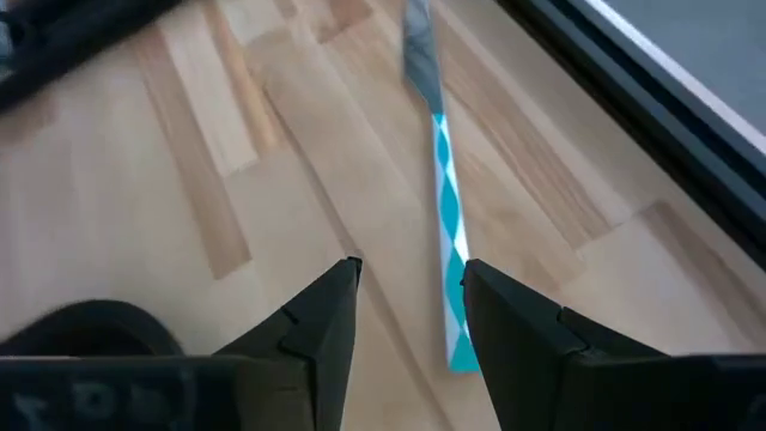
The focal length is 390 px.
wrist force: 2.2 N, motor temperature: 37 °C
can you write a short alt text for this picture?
a black two-fingered gripper hovers over a wooden surface near a thin tool with a teal and white diamond pattern.

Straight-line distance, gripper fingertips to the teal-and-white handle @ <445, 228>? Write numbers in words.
seven centimetres

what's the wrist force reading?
2.2 N

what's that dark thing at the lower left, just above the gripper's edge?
it's a blurry, rounded black object, but it's too cut off to say exactly what.

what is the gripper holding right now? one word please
nothing

